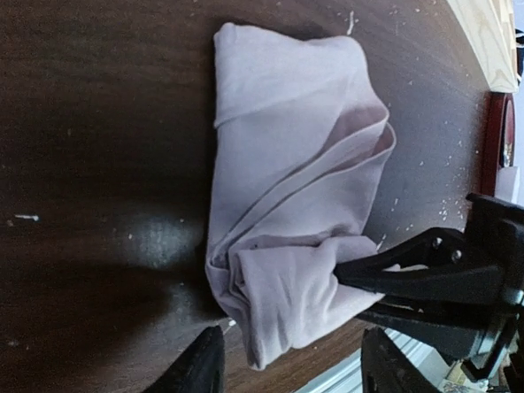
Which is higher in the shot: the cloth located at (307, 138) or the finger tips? The cloth located at (307, 138) is higher in the shot.
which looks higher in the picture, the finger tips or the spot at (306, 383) In the picture, the finger tips appear higher than the spot at (306, 383).
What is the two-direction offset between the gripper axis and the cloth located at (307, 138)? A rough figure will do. It's 1cm to the right and 5cm up.
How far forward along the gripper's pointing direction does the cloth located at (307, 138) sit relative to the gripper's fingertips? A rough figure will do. The cloth located at (307, 138) is 6cm ahead.
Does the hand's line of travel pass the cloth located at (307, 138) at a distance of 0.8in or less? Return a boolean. False
